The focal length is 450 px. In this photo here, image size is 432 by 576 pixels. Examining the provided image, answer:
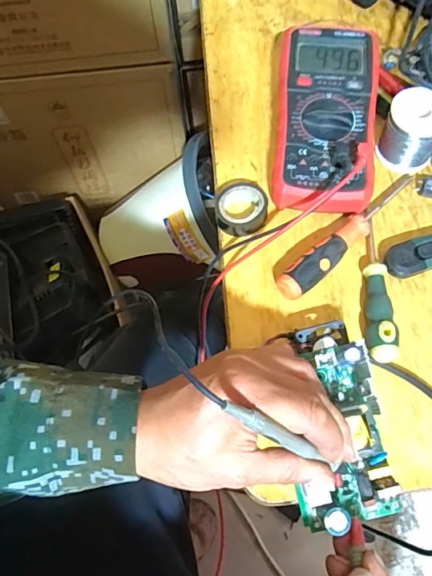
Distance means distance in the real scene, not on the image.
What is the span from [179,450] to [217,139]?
322mm

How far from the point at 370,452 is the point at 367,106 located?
29.8 centimetres

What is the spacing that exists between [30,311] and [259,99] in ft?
1.58

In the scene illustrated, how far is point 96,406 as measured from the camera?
0.911ft

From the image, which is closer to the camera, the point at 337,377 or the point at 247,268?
the point at 337,377

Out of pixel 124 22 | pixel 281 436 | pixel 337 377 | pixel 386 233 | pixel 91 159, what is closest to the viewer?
pixel 281 436

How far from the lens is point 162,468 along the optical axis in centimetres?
26.3

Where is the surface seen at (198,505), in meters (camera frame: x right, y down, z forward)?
(-0.030, 0.382, 0.776)

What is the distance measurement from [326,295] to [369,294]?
0.04 meters

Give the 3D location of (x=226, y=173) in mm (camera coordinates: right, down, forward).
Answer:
(11, -109, 444)

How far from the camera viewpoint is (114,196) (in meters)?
0.94

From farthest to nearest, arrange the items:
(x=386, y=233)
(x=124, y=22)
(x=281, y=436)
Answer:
1. (x=124, y=22)
2. (x=386, y=233)
3. (x=281, y=436)

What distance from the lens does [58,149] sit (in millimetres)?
824

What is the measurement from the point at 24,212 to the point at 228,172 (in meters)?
0.52

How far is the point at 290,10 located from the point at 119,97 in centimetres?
31.5

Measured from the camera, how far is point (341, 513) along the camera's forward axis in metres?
0.29

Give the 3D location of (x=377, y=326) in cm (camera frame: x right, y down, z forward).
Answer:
(12.6, 3.0, 34.4)

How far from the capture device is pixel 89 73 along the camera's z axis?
699mm

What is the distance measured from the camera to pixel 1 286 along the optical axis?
79.9 cm

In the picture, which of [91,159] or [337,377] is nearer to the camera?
[337,377]

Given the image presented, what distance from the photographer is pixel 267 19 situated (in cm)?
53.0

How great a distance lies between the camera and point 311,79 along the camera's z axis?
422 millimetres

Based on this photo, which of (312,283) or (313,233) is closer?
(312,283)
